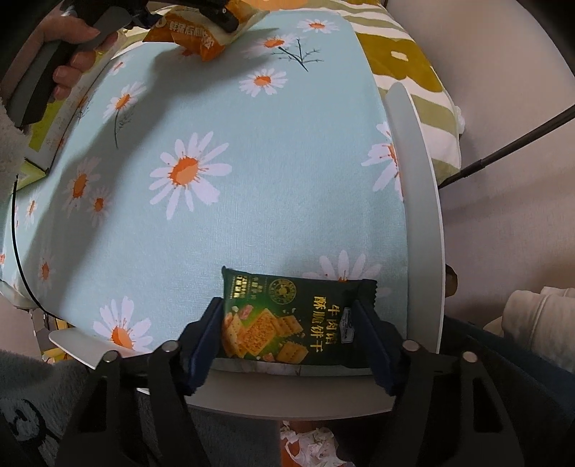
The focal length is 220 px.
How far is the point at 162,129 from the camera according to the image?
0.14 metres

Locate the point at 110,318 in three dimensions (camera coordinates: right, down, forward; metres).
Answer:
(-0.127, 0.052, 0.114)

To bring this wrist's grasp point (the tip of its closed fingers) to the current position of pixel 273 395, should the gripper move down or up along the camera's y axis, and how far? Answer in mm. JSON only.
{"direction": "down", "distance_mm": 40}

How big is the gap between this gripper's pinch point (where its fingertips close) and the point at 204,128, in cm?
13.5

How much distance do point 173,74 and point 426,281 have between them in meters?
0.27

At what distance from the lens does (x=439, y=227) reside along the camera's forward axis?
0.09 m

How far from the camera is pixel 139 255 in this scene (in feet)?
0.40

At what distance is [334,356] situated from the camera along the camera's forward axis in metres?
0.10

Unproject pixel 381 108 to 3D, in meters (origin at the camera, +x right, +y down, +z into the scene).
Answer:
(0.068, -0.099, 0.126)

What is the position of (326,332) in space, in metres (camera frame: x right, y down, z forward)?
(0.020, 0.043, 0.102)

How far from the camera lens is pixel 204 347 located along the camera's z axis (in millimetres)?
78

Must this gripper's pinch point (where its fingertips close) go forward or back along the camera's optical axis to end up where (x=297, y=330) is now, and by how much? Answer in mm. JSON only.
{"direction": "back", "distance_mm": 27}

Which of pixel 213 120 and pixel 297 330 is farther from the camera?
pixel 213 120

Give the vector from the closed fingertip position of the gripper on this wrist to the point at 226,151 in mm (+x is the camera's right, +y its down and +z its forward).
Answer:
(-40, -97, 1)

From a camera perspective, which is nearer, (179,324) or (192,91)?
(179,324)

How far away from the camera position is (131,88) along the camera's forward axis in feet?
0.49

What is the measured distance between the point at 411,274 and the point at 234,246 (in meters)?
0.10

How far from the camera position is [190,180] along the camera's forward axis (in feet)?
0.42

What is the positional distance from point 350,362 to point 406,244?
0.07 metres

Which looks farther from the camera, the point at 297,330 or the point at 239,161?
the point at 239,161

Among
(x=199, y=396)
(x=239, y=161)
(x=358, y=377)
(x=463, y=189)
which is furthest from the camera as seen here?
(x=463, y=189)

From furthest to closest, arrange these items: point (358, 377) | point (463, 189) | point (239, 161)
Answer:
1. point (463, 189)
2. point (239, 161)
3. point (358, 377)

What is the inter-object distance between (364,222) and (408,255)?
0.03 metres

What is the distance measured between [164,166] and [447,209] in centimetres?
77.6

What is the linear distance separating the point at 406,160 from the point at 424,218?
40mm

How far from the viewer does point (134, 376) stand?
0.188 ft

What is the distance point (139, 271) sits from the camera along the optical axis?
12.1 cm
